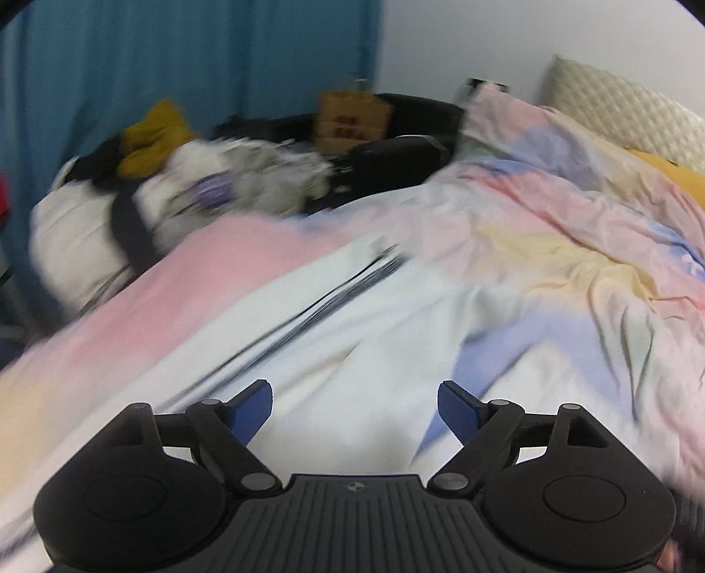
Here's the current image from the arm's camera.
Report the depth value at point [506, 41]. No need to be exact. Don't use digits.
Ninety-eight centimetres
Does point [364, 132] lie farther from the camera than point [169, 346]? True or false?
True
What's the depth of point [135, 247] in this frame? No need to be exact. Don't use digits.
Sixty-six centimetres
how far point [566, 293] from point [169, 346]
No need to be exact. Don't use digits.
Forty-seven centimetres
